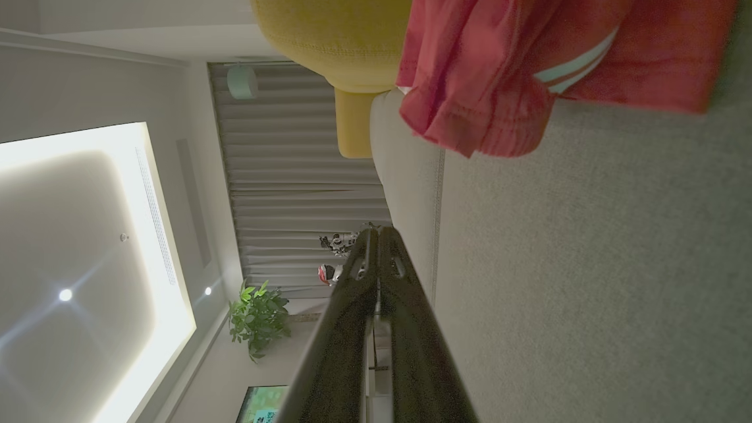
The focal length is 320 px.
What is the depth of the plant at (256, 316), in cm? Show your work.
Actual span ≈ 66.3 cm
Edge pixels: (232, 336), (281, 297)
Apparent span = √((281 − 232)² + (336 − 297)²) = 63 px
Depth = focal length × actual span ÷ apparent span = 320 × 66.3 ÷ 63 = 336.8 cm
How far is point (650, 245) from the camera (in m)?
0.13
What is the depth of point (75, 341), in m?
2.21
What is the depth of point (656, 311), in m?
0.13
